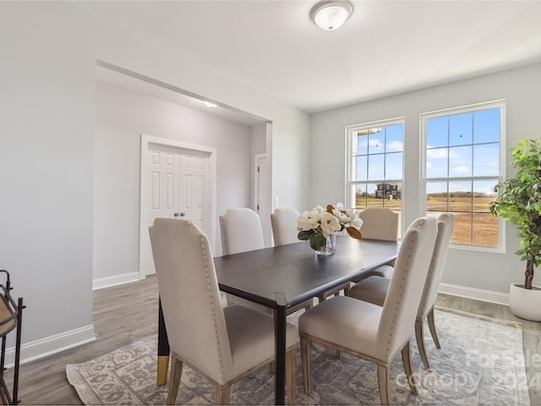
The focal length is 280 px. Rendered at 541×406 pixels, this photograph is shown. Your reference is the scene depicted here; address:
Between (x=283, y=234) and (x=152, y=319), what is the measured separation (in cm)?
144

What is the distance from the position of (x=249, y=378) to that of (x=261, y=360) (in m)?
0.54

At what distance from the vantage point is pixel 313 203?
15.3 ft

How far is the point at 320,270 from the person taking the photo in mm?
1587

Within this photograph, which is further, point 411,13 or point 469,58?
point 469,58

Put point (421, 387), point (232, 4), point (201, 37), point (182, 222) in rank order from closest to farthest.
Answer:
point (182, 222), point (421, 387), point (232, 4), point (201, 37)

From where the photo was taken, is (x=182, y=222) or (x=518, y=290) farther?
(x=518, y=290)

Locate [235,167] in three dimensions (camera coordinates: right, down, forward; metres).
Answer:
(-0.64, -0.64, 5.05)

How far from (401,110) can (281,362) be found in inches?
145

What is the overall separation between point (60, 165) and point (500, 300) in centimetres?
438

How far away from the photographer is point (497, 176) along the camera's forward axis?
3.22 meters

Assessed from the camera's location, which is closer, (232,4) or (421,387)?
(421,387)

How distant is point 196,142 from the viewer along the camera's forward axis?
439cm

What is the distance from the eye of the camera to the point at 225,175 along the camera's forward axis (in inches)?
192

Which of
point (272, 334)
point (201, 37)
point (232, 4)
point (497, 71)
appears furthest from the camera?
point (497, 71)

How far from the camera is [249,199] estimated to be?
5.36 metres

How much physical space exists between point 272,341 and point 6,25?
2.50 m

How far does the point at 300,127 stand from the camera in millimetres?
4488

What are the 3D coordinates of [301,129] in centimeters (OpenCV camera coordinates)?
(49, -117, 451)

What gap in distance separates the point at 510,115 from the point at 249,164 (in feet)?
12.2

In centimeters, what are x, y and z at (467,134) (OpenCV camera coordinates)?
(234, -82, 345)

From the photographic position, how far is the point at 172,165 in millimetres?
4170

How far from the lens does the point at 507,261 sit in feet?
10.3
